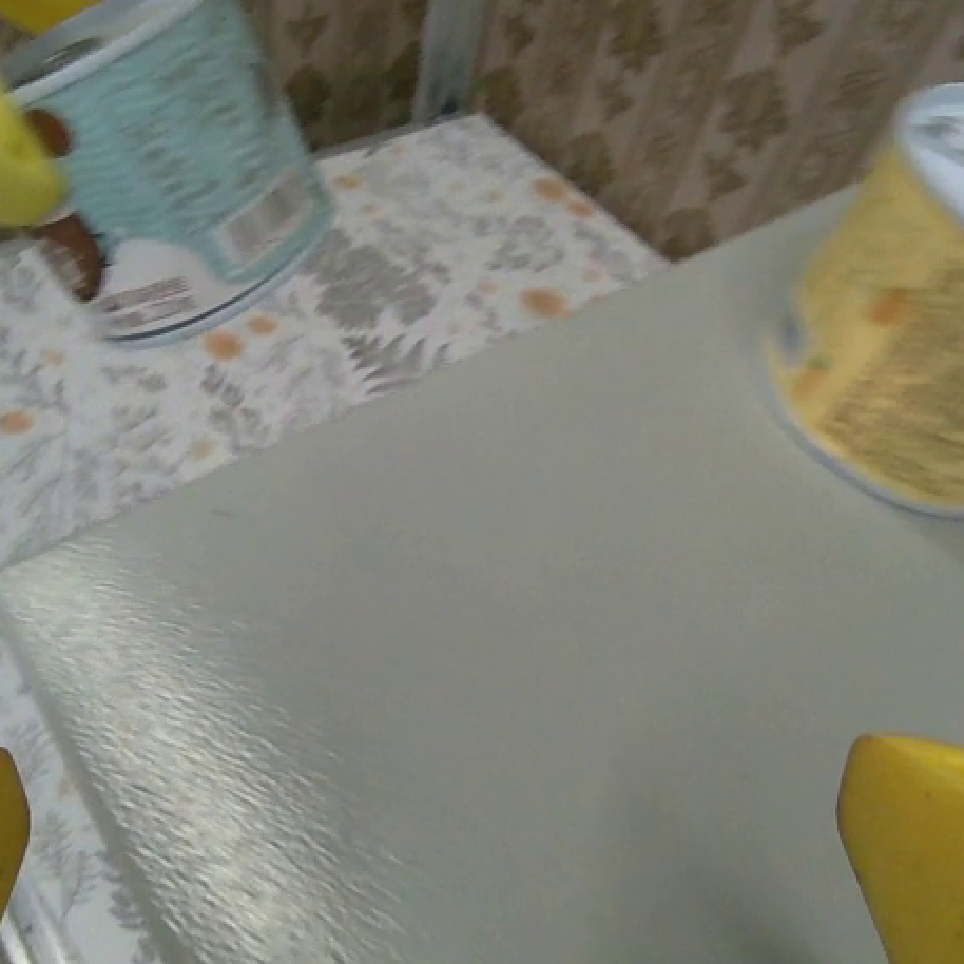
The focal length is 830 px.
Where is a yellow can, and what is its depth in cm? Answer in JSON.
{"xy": [931, 346], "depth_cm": 15.9}
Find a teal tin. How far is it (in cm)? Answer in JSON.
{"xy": [152, 98], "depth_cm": 17.0}
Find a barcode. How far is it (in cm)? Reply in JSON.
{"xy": [271, 220], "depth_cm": 19.7}
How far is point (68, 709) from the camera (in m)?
0.130
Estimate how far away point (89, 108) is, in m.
0.165
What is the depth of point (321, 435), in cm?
17.1
